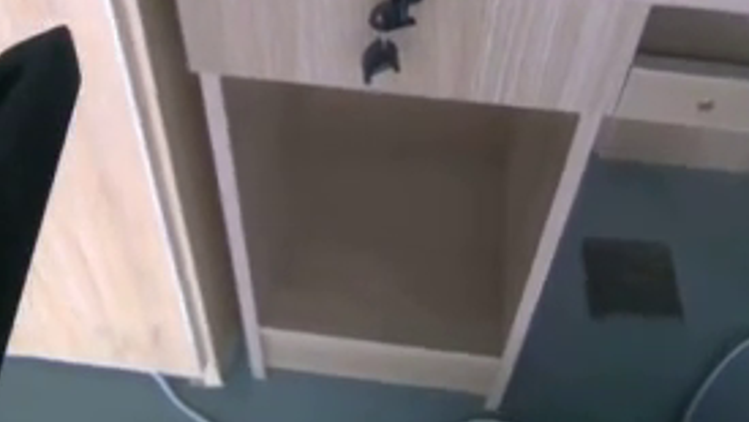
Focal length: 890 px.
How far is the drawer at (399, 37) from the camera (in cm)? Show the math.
True span ~ 28.1 cm
Edge pixels: (184, 19), (629, 58)
Apparent span = sqrt((629 - 184)**2 + (58 - 19)**2) = 447 px
Distance = focal length * true span / apparent span = 890 * 28.1 / 447 = 55.9 cm
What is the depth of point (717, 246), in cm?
112.0
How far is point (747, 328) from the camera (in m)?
1.057
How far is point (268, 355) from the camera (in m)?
1.006
